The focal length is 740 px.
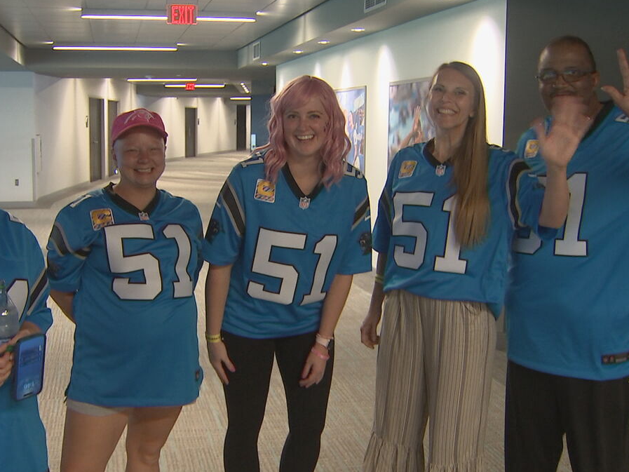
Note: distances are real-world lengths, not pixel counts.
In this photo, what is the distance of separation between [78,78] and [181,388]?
1720cm

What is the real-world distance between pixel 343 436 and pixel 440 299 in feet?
5.59

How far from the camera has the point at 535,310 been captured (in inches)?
94.9

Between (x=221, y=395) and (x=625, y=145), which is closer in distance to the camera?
(x=625, y=145)

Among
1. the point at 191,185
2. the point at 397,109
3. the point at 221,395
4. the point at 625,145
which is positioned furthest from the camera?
the point at 191,185

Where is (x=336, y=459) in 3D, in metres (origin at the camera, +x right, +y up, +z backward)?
(0.10, -1.06, -3.55)

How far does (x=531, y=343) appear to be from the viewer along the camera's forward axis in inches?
95.0

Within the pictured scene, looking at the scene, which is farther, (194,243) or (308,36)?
(308,36)

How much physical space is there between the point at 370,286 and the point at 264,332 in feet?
16.9

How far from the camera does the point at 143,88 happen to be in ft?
88.5

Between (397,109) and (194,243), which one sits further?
(397,109)

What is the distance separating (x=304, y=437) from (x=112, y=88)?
2153cm

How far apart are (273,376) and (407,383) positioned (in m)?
2.44

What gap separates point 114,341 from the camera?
7.62 ft

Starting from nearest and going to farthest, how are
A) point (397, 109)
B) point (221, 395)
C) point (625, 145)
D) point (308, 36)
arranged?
point (625, 145) → point (221, 395) → point (397, 109) → point (308, 36)

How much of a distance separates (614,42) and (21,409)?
17.1ft

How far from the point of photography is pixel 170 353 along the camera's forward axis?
7.76 feet

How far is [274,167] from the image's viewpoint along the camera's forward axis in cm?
244

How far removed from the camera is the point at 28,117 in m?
14.3

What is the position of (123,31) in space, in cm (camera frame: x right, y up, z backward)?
(-291, 313, -1116)

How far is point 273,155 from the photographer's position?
96.8 inches

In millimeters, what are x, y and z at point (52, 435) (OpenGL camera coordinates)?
(-1340, -1023, -3718)

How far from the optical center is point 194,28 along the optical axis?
11.1 meters
